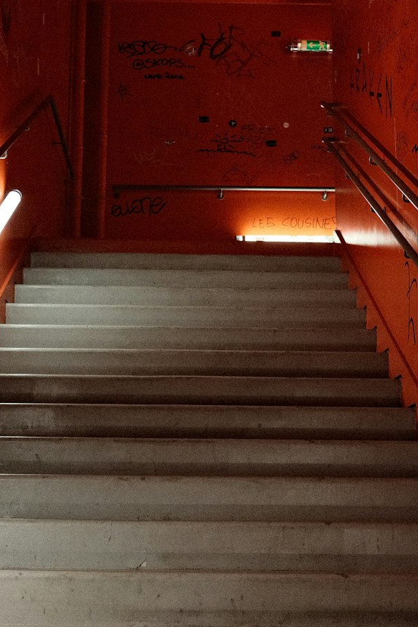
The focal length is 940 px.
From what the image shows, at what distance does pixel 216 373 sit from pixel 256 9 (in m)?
4.79

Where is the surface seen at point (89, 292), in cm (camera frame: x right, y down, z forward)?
(-62, -11, 489)

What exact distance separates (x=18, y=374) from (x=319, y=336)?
1.43 metres

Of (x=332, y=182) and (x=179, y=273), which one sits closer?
(x=179, y=273)

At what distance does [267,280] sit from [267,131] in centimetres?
330

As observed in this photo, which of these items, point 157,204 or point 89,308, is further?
point 157,204

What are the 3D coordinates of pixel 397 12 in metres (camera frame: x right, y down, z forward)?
(0.87, -1.38, 4.37)

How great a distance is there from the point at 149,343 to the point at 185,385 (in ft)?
1.64

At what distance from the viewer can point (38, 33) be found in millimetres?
5487

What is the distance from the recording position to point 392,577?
3018 millimetres

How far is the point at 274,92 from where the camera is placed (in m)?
8.12

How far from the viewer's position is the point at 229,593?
2996mm

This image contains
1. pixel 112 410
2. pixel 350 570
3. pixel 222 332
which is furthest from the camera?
pixel 222 332

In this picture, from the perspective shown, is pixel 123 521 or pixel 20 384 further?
pixel 20 384

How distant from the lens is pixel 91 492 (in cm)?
339

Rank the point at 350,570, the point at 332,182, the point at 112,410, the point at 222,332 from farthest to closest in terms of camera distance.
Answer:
the point at 332,182 → the point at 222,332 → the point at 112,410 → the point at 350,570

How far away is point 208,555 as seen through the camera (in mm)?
3183

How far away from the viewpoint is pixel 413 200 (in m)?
3.46

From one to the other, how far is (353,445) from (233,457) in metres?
0.47

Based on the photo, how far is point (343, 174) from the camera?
18.5 feet

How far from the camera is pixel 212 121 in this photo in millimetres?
8104

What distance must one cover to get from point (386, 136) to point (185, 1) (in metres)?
4.21

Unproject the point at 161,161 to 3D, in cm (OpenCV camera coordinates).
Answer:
(-41, -130, 810)
